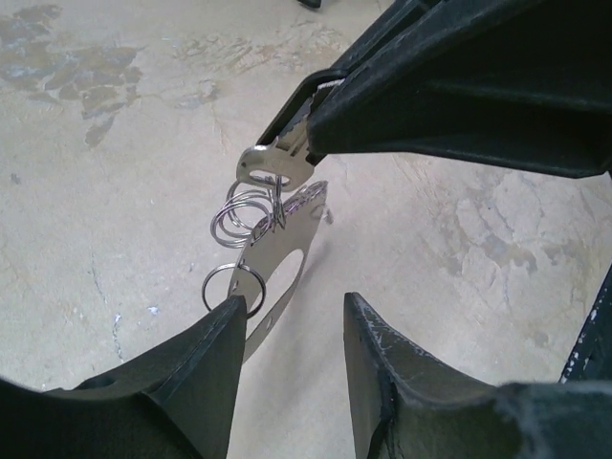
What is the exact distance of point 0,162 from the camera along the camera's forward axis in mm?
289

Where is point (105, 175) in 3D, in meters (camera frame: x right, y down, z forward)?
(-0.144, -0.039, 0.298)

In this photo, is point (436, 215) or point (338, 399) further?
point (436, 215)

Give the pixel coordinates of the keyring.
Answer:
(260, 279)

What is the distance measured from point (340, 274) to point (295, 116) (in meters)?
0.188

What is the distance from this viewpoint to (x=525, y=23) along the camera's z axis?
3.32 inches

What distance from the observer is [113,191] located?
0.962ft

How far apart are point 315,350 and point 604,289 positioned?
0.249m

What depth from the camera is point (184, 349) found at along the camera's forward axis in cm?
9.3

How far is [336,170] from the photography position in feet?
1.115

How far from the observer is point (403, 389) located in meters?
0.069

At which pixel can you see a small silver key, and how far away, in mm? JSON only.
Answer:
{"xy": [273, 165], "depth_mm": 133}

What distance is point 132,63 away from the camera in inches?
14.13

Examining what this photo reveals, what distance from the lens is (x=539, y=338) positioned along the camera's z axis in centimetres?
29.6

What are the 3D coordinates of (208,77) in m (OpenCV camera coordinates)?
(-0.086, -0.134, 0.367)

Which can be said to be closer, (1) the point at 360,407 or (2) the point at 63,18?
(1) the point at 360,407

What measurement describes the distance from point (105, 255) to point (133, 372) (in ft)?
0.699

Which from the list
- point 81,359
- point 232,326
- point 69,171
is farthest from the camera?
point 69,171

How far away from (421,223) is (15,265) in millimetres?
282
